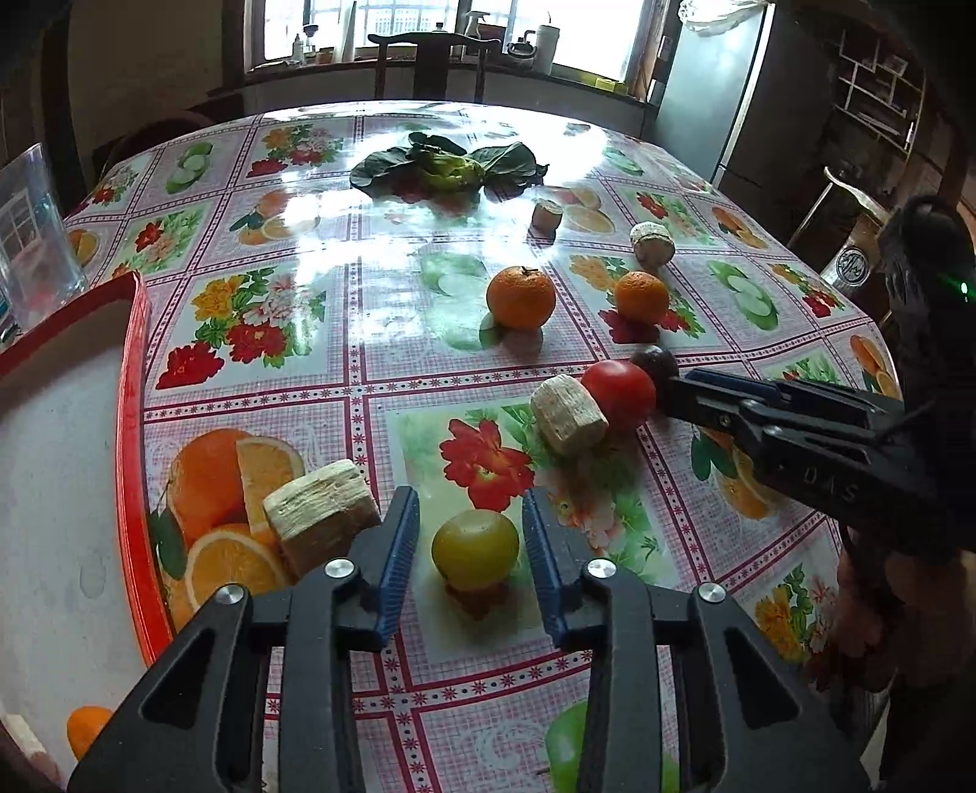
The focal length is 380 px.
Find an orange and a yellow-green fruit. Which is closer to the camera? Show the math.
Orange: at (520, 296), depth ≈ 17.6 cm
Yellow-green fruit: at (476, 546), depth ≈ 10.4 cm
Compare the depths: 10.4 < 17.6
Answer: yellow-green fruit
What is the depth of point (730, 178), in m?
0.961
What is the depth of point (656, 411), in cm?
17.2
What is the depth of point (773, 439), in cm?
8.9
